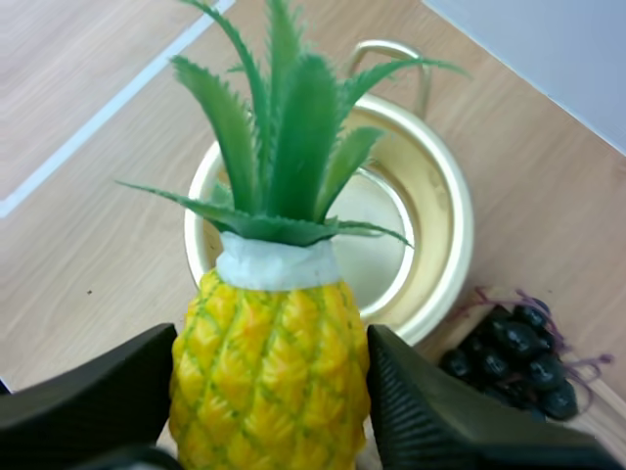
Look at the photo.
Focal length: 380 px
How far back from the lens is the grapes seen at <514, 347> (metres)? ~0.229 m
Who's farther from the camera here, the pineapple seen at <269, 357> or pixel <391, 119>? Pixel <391, 119>
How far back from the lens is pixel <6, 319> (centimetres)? ~30.1 cm
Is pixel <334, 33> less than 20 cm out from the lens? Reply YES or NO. NO
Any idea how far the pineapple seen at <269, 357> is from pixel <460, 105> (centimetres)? ~29.4 cm
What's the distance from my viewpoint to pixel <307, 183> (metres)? ~0.091 m
